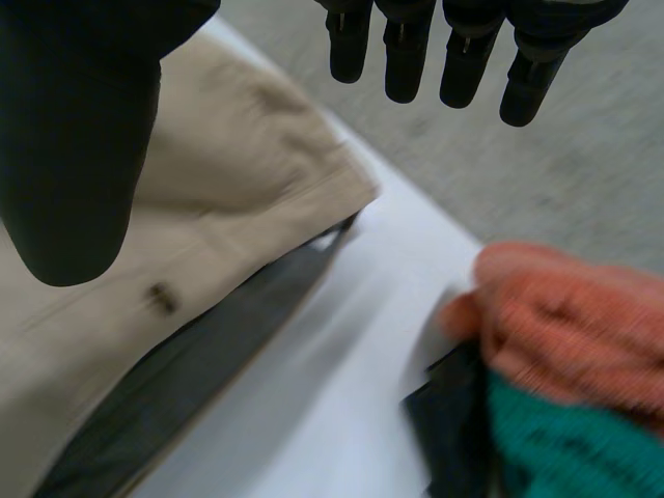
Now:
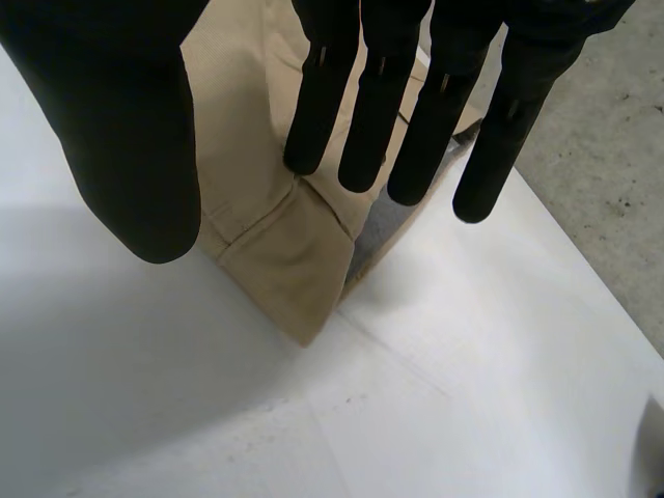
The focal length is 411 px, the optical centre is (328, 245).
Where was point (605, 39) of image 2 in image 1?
out of view
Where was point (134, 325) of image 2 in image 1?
out of view
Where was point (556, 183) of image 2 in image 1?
[365, 118]
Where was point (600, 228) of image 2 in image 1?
[408, 149]
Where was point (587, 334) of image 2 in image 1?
[387, 258]
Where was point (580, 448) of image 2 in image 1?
[358, 364]
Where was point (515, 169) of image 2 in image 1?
[329, 114]
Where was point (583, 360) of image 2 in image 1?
[377, 285]
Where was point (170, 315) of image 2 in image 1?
out of view
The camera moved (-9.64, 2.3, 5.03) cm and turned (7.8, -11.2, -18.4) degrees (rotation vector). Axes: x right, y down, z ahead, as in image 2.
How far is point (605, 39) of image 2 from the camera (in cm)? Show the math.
Same point in image 1: out of view, so can't triangulate
Depth ≈ 51.9 cm
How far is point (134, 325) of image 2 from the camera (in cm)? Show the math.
Same point in image 1: out of view, so can't triangulate
Depth ≈ 11.4 cm
